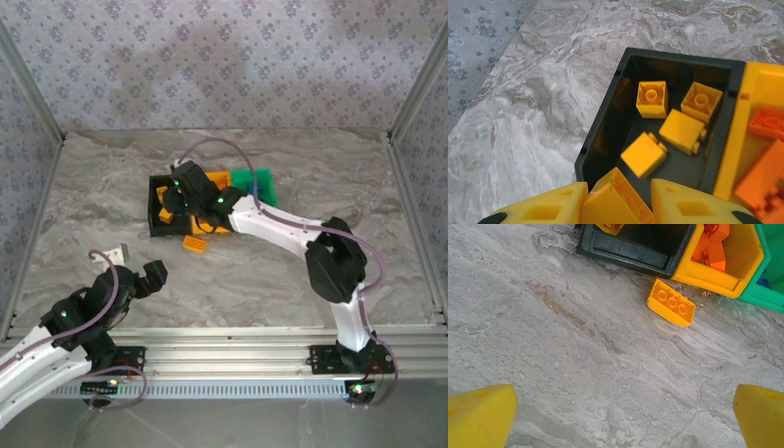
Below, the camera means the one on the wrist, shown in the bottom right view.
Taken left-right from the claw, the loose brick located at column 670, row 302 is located 6 cm right.
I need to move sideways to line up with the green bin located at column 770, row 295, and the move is 23 cm right.
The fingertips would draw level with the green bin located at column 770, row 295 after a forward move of 25 cm.
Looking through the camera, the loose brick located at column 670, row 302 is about 27 cm away.
